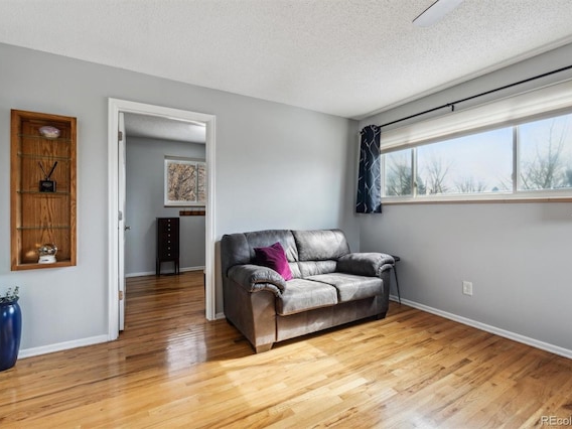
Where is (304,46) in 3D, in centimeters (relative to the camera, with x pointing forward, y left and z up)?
(235, -15, 133)

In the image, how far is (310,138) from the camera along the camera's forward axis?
382cm

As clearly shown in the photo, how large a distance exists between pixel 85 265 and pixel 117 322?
591 millimetres

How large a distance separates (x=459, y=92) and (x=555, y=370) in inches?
100

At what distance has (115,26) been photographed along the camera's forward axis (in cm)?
209

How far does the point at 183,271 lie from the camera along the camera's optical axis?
5.56 meters

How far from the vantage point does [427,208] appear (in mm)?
3361

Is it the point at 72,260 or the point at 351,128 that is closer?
the point at 72,260

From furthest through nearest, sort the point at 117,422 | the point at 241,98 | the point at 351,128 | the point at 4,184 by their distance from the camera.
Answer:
the point at 351,128 > the point at 241,98 > the point at 4,184 > the point at 117,422

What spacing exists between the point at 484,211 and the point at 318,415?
237 cm

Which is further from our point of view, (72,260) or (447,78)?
(447,78)

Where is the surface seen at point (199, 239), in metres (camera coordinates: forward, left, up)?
(5.78, 1.69, -0.48)

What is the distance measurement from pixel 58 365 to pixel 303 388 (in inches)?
71.5

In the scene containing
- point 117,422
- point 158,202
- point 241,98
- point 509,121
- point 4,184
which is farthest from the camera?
point 158,202

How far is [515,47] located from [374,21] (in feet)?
4.22

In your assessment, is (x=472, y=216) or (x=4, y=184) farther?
(x=472, y=216)

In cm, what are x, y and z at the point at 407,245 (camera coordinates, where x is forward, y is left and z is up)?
(358, -146, -37)

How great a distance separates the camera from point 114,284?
2.62 m

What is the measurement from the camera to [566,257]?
2334 mm

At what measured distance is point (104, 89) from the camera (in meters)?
2.60

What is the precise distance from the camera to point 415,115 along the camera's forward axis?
3.46 metres

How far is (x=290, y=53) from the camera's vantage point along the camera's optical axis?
2.46 m

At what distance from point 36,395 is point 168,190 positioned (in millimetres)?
4054
